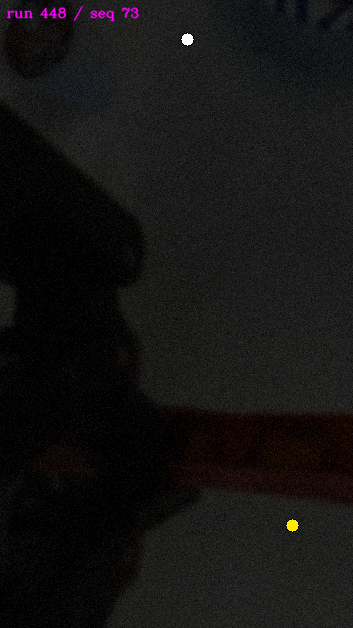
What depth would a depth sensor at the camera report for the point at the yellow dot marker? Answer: 0.283 meters.
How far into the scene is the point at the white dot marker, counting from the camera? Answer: 0.327 meters.
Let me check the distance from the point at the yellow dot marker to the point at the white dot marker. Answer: 0.231 meters.
